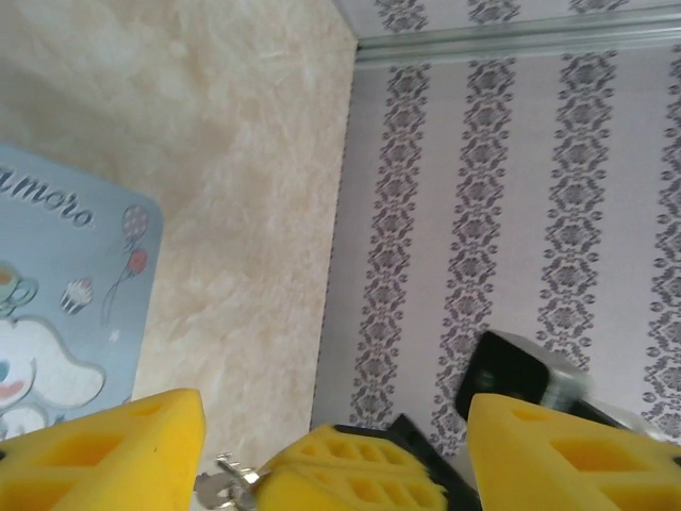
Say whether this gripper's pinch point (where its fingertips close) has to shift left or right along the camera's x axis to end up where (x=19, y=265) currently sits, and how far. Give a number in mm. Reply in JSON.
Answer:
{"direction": "left", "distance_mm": 120}

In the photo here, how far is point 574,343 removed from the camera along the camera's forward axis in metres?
0.588

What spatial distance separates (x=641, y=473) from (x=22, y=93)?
0.955 feet

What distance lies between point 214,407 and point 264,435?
124 millimetres

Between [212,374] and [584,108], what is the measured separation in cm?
62.4

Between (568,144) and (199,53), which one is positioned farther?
(568,144)

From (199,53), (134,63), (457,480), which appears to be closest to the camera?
(457,480)

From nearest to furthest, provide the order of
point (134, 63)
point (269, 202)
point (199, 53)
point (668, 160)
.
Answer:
point (134, 63)
point (199, 53)
point (269, 202)
point (668, 160)

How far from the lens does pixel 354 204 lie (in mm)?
724

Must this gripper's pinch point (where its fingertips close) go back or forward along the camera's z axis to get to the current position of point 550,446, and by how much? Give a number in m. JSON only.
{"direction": "back", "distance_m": 0.026}

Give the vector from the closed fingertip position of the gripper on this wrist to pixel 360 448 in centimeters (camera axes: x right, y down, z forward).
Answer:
(0.9, 3.7, 6.2)

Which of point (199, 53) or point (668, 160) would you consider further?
point (668, 160)

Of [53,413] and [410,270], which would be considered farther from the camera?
[410,270]

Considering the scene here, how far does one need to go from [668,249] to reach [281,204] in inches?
20.44

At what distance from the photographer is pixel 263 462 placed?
0.506 m

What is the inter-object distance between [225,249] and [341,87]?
0.354 meters

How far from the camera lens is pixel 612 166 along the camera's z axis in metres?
0.590

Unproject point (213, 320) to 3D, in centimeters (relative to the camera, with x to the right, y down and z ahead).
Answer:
(-11.3, 5.8, 39.3)

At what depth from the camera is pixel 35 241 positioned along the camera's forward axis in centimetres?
16.2

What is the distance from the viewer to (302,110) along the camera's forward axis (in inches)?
20.37

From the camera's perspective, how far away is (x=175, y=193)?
1.088 ft

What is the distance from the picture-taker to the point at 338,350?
709 millimetres

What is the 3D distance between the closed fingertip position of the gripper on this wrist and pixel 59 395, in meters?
0.147

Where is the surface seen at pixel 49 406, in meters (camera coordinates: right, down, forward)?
(-0.119, 0.062, 0.174)

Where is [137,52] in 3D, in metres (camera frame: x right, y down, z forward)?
(-0.135, -0.142, 0.285)

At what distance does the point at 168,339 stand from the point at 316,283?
0.290 metres

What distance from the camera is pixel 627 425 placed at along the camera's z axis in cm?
14.8
